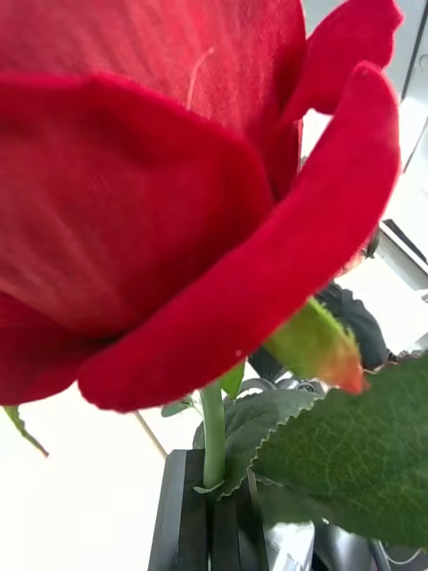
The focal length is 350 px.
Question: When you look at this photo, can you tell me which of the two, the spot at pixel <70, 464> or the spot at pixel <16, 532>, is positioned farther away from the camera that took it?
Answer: spot at pixel <70, 464>

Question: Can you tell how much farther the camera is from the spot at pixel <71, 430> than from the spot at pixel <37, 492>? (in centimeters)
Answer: 8.8

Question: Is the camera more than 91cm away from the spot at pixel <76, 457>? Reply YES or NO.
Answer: NO

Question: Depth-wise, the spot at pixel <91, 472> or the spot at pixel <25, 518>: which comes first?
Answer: spot at pixel <25, 518>

